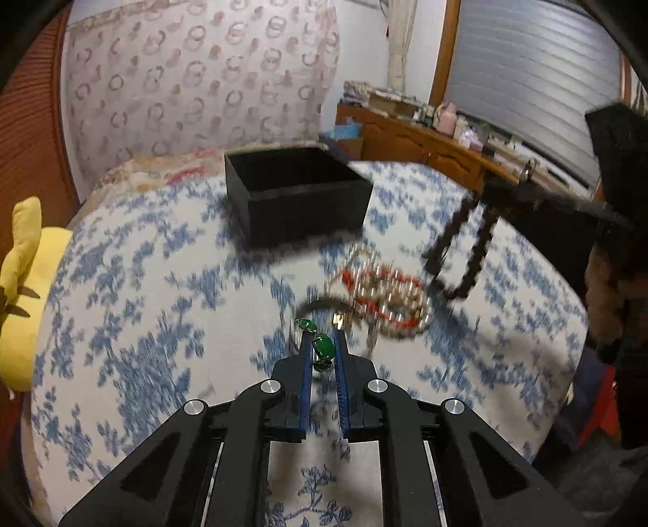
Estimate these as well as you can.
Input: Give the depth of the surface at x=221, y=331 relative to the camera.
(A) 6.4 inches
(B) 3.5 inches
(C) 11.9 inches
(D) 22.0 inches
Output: A
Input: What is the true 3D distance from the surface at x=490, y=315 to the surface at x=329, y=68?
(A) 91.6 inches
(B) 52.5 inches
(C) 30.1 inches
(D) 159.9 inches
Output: A
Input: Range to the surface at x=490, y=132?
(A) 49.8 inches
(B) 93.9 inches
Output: A
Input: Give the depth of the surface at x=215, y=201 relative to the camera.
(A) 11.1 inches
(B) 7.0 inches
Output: A
